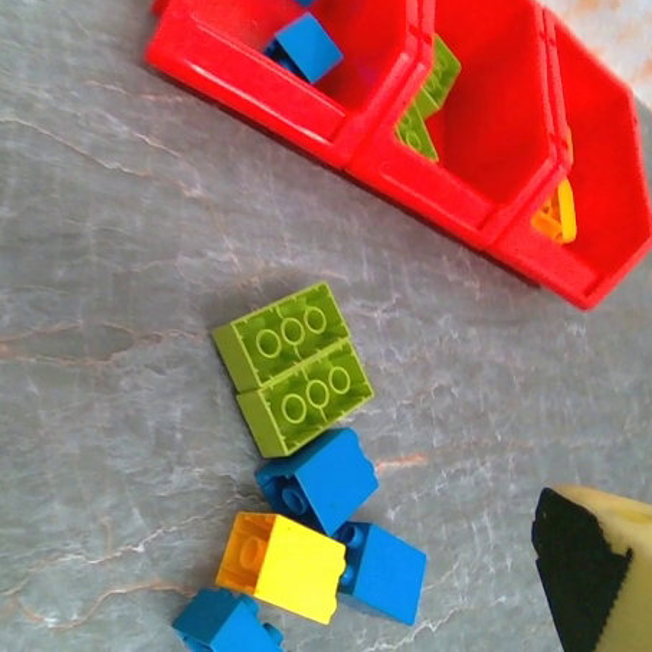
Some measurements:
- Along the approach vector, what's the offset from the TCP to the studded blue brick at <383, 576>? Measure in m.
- It's 0.104 meters.
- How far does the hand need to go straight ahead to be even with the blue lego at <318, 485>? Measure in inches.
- Still 4.6 inches.
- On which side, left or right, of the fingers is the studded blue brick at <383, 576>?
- Going by the photo, right.
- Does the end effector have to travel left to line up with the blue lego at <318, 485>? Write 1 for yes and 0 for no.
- 0
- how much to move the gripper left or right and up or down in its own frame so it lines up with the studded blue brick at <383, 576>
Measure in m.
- You'd move 0.058 meters right and 0.143 meters down.
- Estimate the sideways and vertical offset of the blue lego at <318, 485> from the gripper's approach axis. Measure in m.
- It's 0.028 meters right and 0.102 meters down in the gripper's frame.
